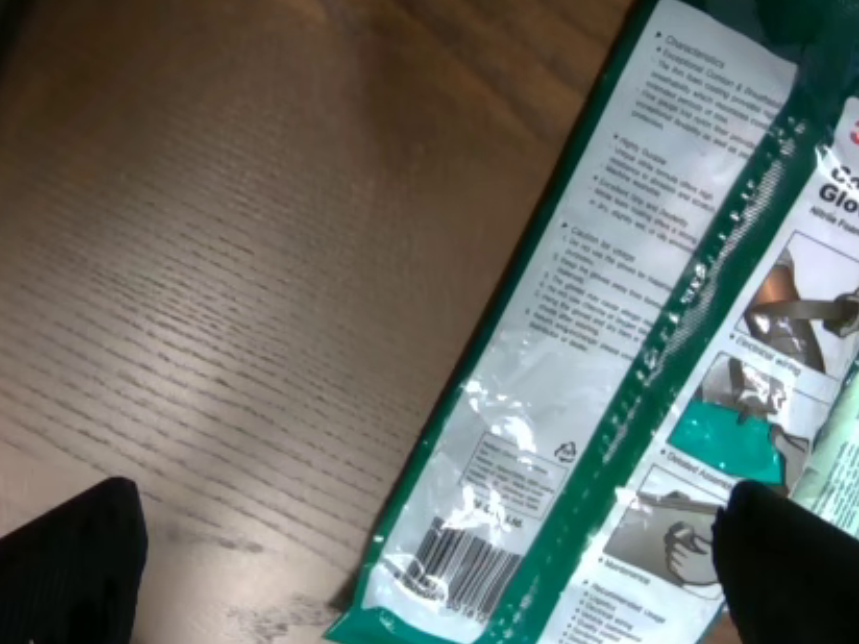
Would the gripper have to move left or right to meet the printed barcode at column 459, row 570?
right
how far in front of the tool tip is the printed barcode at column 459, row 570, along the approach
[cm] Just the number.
10.7
